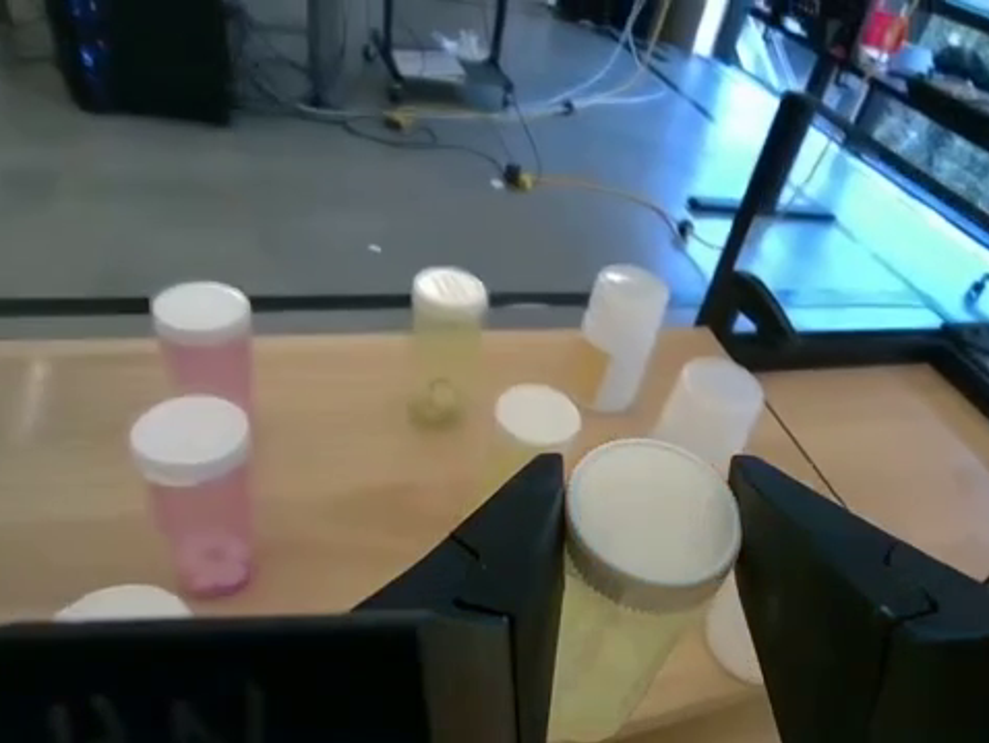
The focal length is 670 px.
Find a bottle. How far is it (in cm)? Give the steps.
Pixel: (450, 299)
Opposite edges: (413, 346), (479, 347)
Size in pixels = sqrt((479 - 413)^2 + (347 - 346)^2) = 66 px
Physical size ≈ 2.5 cm
Depth = focal length * physical size / size in pixels = 670 * 2.5 / 66 = 25.4 cm
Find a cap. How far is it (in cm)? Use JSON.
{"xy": [193, 433], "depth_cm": 17.0}
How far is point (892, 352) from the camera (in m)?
0.492
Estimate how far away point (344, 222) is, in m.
2.092
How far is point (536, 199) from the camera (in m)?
2.530
